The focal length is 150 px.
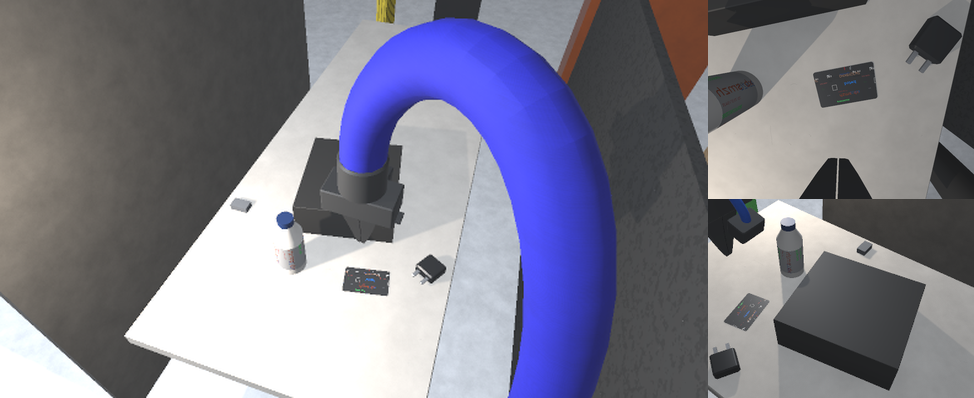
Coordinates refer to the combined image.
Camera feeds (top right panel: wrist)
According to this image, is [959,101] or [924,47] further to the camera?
[959,101]

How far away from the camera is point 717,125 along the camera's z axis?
0.487 feet

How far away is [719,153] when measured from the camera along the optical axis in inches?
10.19

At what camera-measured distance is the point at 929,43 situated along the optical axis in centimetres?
18.1

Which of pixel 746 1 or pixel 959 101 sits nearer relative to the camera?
pixel 746 1

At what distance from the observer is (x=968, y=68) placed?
0.504m

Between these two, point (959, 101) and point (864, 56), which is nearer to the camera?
point (864, 56)

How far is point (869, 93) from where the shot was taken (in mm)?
222

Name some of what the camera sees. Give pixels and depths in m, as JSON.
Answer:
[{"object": "charger", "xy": [933, 42], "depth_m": 0.181}, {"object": "card", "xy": [846, 84], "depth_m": 0.218}]

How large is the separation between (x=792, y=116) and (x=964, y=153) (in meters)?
1.208

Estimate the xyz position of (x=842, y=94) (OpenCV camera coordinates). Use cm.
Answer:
(0.3, -0.7, 22.3)

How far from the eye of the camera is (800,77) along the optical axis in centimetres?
21.7

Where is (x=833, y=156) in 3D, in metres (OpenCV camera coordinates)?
(-0.013, 0.098, 0.257)

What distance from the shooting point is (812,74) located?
0.216 metres

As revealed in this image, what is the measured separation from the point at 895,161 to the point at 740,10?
288 millimetres

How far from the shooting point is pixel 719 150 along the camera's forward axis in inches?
10.12

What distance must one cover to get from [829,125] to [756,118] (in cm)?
11.6

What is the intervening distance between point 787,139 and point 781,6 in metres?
0.190
